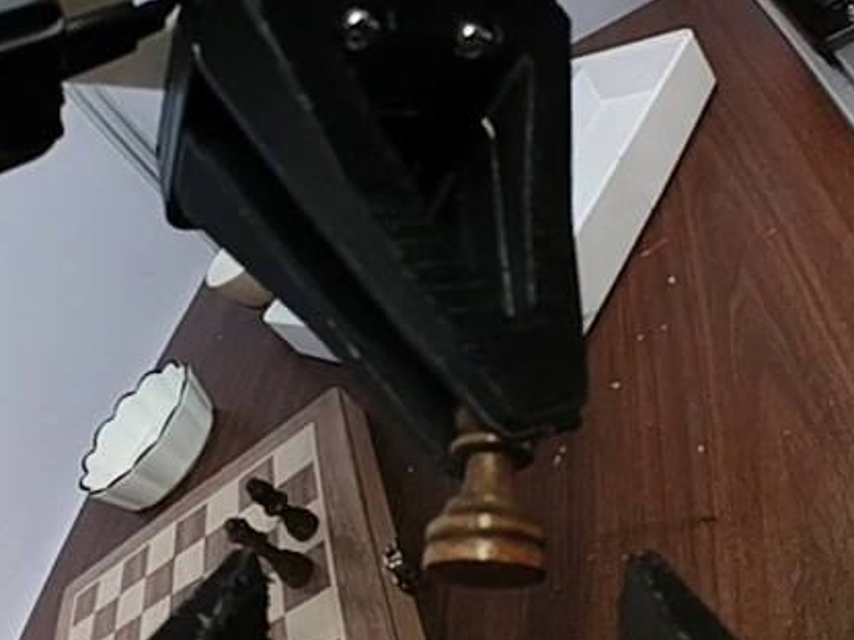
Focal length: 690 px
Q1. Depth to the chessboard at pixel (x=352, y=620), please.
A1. 26.1 cm.

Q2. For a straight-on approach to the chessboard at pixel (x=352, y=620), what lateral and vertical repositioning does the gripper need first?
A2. 3.9 cm to the left / 17.3 cm down.

